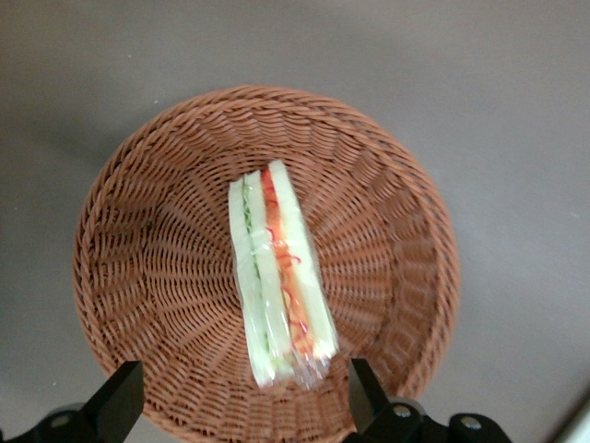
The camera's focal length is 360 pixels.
distance between the sandwich near (277, 276) and the basket near (157, 249) ... 14 cm.
real distance the spot at pixel (371, 151) to the spot at pixel (530, 275) ... 19 cm.
distance the spot at pixel (556, 181) to the spot at pixel (221, 216) ... 29 cm.
estimated depth of the sandwich near (277, 276) ... 22 cm.
the basket near (157, 249) depth estimate ... 31 cm.
measured distance the spot at pixel (74, 57) to the spot at pixel (561, 400) ... 53 cm.
the spot at pixel (556, 181) camera distance ... 30 cm.
range to the spot at pixel (74, 57) ... 30 cm.
